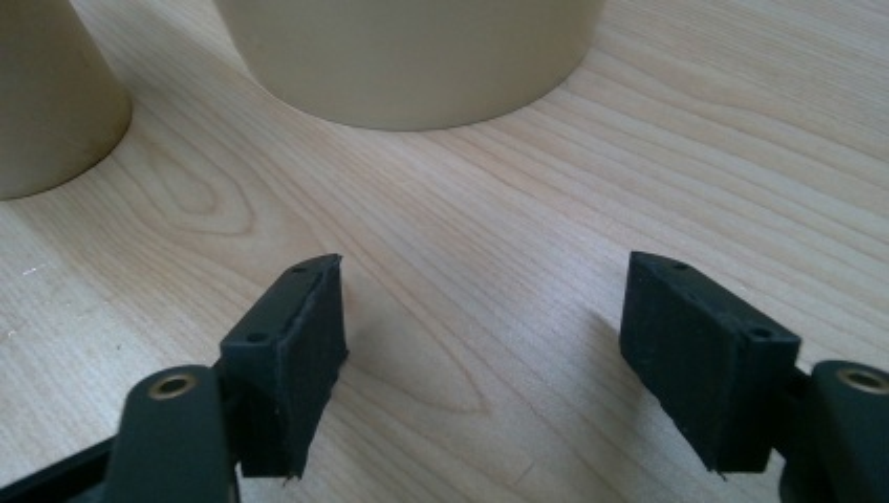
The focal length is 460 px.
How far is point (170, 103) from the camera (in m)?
0.147
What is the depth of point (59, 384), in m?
0.101
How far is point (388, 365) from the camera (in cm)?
10.3
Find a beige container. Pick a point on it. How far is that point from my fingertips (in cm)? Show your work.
Where the fingertips would meet: pixel (479, 277), depth ≈ 11.2 cm
Beige container: pixel (380, 63), depth ≈ 12.0 cm
Ahead = object depth - fingertip depth = 12.0 - 11.2 = 0.8 cm
Right of the fingertips ≈ -2.5 cm
Down from the fingertips ≈ -5.6 cm
Total distance = √(ahead² + right² + down²) = √(0.8² + (-2.5)² + (-5.6)²) = 6.2 cm
